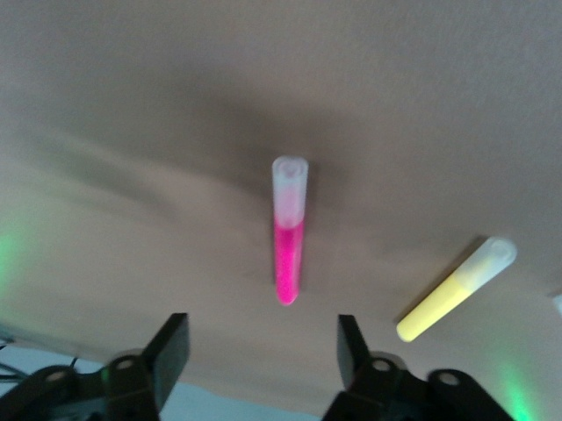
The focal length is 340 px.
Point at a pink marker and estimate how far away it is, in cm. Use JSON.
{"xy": [290, 168], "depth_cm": 15.0}
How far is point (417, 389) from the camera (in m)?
0.11
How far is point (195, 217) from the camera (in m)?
0.19
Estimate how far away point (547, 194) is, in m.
0.14
